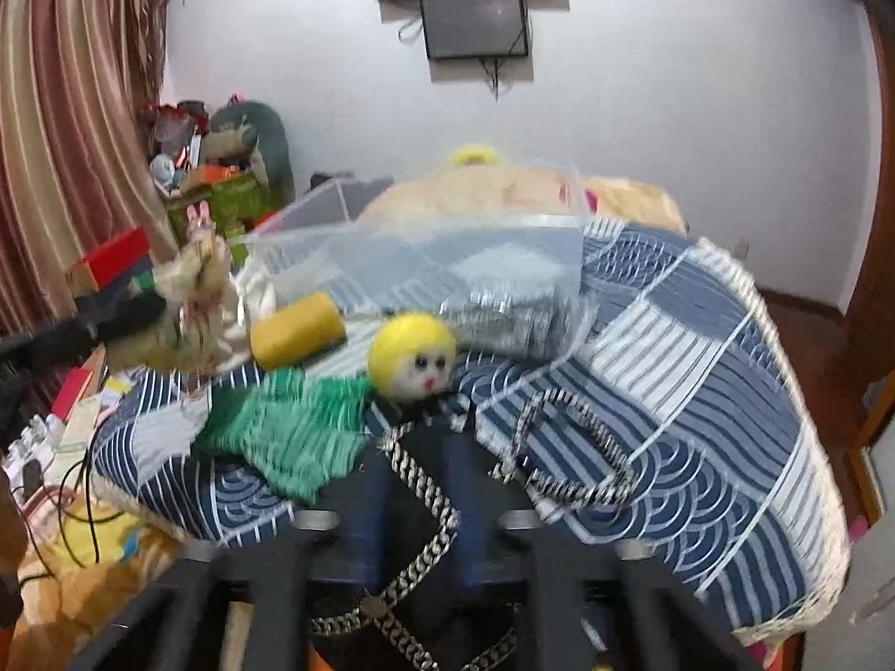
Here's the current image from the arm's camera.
If you pull the yellow roll toward the centre of the photo, on which side of it are you, right or left? -> right
Stitching this image onto the right end of a panorama, would the yellow roll sit nearer the stitch line than the far edge? -> yes
